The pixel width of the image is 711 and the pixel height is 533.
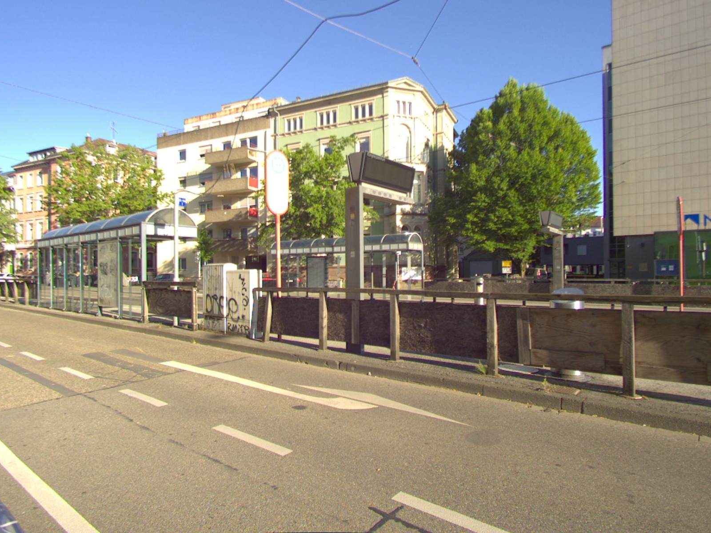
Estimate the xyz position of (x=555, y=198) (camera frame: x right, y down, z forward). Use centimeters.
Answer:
(1323, -441, 3046)

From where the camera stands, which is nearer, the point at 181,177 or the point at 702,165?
the point at 702,165

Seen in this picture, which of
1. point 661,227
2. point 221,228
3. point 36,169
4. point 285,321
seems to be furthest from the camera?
point 36,169

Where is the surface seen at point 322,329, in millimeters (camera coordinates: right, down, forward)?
(-552, 1013, 7338)

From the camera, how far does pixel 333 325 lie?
732 centimetres

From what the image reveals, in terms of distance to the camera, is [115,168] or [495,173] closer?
[495,173]

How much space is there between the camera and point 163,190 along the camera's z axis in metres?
45.9

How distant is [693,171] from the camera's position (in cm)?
3244

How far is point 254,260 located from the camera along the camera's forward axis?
41.1m

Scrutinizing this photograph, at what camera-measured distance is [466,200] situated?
35.5 meters

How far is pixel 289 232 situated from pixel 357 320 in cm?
2898

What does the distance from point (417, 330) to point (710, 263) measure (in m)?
30.2

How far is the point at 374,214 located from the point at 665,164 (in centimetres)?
2121

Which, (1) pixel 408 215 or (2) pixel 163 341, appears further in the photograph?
(1) pixel 408 215

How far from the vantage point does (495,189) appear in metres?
29.2

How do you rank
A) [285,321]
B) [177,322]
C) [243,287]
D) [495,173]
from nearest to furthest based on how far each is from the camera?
[285,321] → [243,287] → [177,322] → [495,173]

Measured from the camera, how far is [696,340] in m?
4.52

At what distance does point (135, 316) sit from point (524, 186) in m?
24.4

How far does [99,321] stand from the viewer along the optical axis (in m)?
11.6

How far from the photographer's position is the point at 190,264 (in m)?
44.2

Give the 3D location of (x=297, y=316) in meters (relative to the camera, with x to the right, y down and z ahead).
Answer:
(-1.05, 0.86, 7.84)

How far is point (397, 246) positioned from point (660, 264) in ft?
67.1

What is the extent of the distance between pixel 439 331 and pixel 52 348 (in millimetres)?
7302
